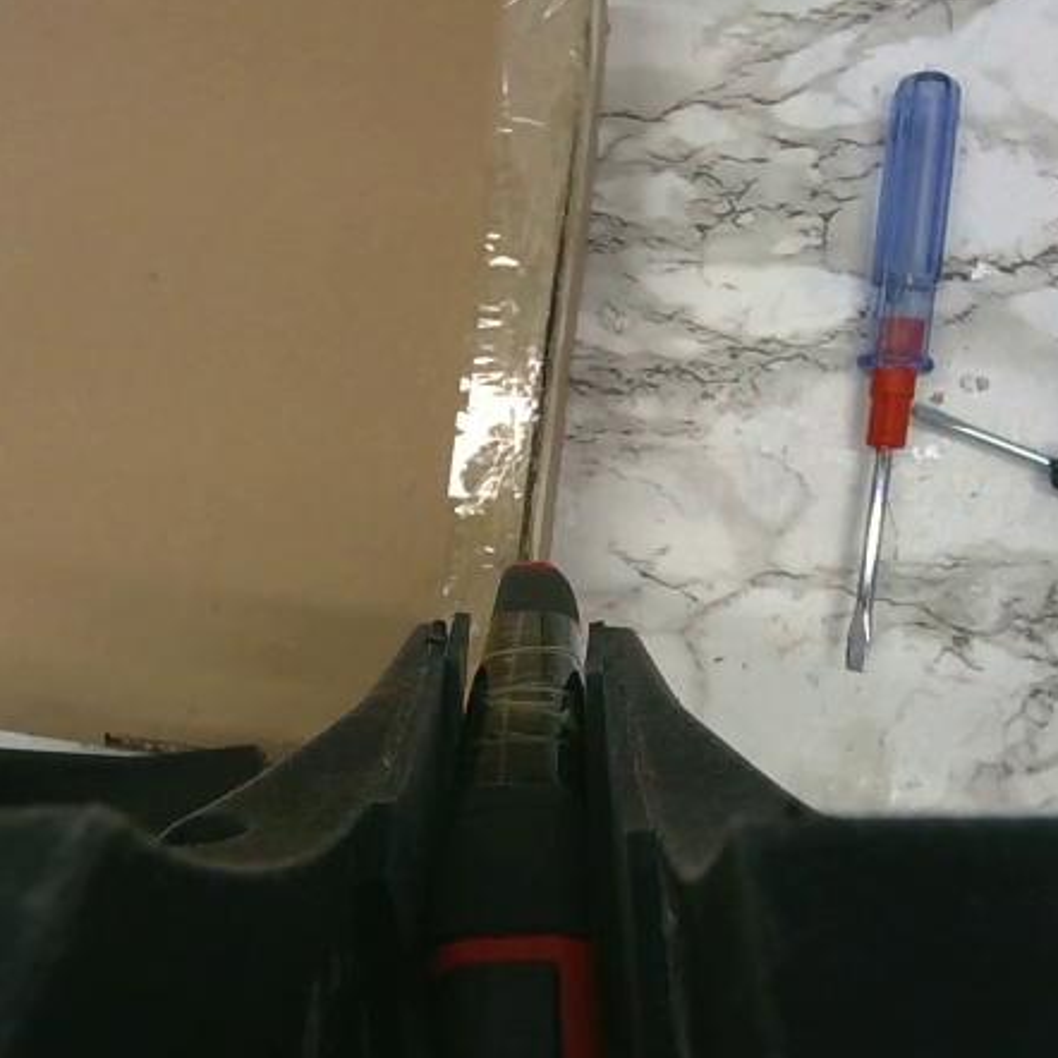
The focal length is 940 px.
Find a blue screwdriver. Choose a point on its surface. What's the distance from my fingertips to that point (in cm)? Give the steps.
Where the fingertips would meet: at (540, 651), depth ≈ 14.9 cm
Blue screwdriver: at (922, 113), depth ≈ 29.7 cm
Ahead = object depth − fingertip depth = 29.7 − 14.9 = 14.8 cm
Right of the fingertips ≈ 11.6 cm
Down from the fingertips ≈ -15.2 cm
Straight-line distance = √(ahead² + right² + down²) = √(14.8² + 11.6² + (-15.2)²) = 24.2 cm
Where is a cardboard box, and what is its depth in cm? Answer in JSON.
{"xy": [286, 175], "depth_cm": 27.3}
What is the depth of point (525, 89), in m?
0.265
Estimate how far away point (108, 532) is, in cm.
28.1
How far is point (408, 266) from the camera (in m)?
0.270
